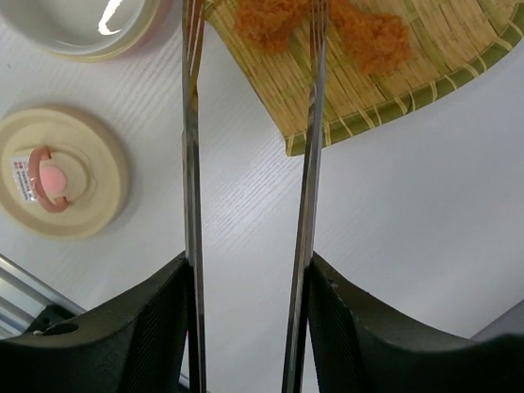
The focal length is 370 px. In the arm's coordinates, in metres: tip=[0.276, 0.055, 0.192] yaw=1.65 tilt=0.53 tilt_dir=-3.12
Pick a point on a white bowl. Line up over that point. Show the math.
White bowl: at (85, 18)
Where the gripper would land: (242, 157)
Error right in the picture ≈ -0.115 m
Error up in the picture ≈ 0.105 m
Picture right, in the arm's axes = (cos(yaw), sin(yaw)) = (cos(1.65), sin(1.65)) = (-0.079, 0.997)
Picture up, in the arm's axes = (-sin(yaw), cos(yaw)) = (-0.997, -0.079)
Move = error right · picture right + error up · picture up = -0.115 · (-0.079, 0.997) + 0.105 · (-0.997, -0.079) = (-0.096, -0.123) m
New position = tip + move = (0.276, 0.055) + (-0.096, -0.123) = (0.180, -0.068) m
Length of the move = √((-0.096)² + (-0.123)²) = 0.156 m
Lined up before moving (within 0.02 m)? 0.156 ≥ 0.02, so no
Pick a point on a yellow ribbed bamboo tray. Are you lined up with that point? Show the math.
Yellow ribbed bamboo tray: at (466, 20)
Where the gripper would land: (242, 157)
Error right in the picture ≈ 0.164 m
Error up in the picture ≈ 0.109 m
Picture right, in the arm's axes = (cos(yaw), sin(yaw)) = (cos(1.65), sin(1.65)) = (-0.079, 0.997)
Picture up, in the arm's axes = (-sin(yaw), cos(yaw)) = (-0.997, -0.079)
Move = error right · picture right + error up · picture up = 0.164 · (-0.079, 0.997) + 0.109 · (-0.997, -0.079) = (-0.122, 0.155) m
New position = tip + move = (0.276, 0.055) + (-0.122, 0.155) = (0.154, 0.210) m
Length of the move = √((-0.122)² + 0.155²) = 0.197 m
Lined up (within 0.02 m)? 0.197 ≥ 0.02, so no
